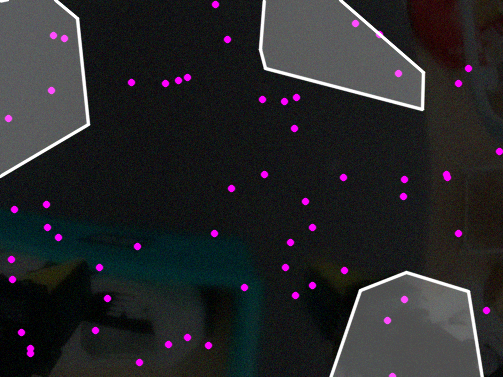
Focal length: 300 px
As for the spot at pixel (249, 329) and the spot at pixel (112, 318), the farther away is the spot at pixel (112, 318).
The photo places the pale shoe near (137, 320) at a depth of 24.7cm.
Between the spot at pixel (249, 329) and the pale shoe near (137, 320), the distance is 14.0cm.
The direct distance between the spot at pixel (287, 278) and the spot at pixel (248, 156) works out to 13.8cm.
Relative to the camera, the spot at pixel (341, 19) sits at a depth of 32.1cm.
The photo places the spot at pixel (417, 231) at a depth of 32.4cm.
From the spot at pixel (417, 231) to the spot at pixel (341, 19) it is 27.8cm.
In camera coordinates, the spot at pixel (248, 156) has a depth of 30.7cm.
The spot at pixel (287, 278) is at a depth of 30.9cm.
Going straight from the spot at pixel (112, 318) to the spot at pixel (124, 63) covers 28.1cm.
